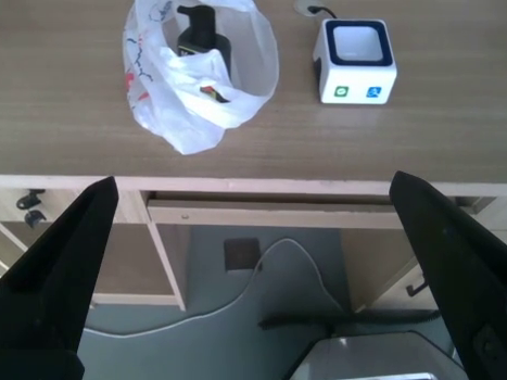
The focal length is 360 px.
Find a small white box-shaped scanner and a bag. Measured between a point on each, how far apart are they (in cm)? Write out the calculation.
Small white box-shaped scanner: at (353, 52), depth ≈ 47.8 cm
Bag: at (179, 86), depth ≈ 36.9 cm
Difference in the image plane ≈ 23.5 cm
Depth difference = 47.8 - 36.9 = 10.9 cm
Distance = sqrt(difference in the image plane^2 + depth difference^2) = sqrt(23.5^2 + 10.9^2) = 25.9 cm
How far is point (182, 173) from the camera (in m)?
0.442
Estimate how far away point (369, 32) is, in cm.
49.5
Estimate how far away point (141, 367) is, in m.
0.958
